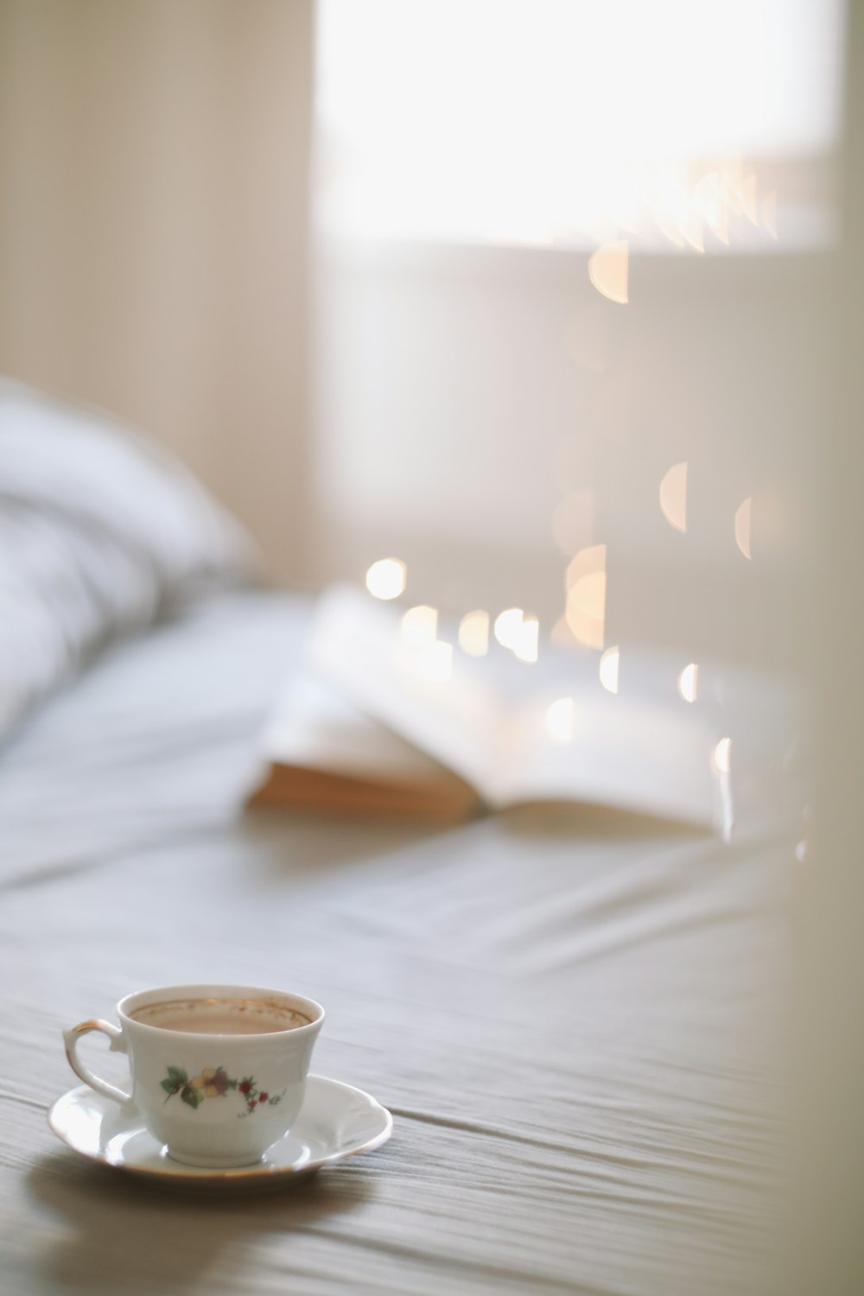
| distant one of the spot at pixel (814, 893), the white teacup | the white teacup |
| more distant: the white saucer or the spot at pixel (862, 264) | the white saucer |
| closer to viewer the teacup handle vs the spot at pixel (461, 1045) | the teacup handle |
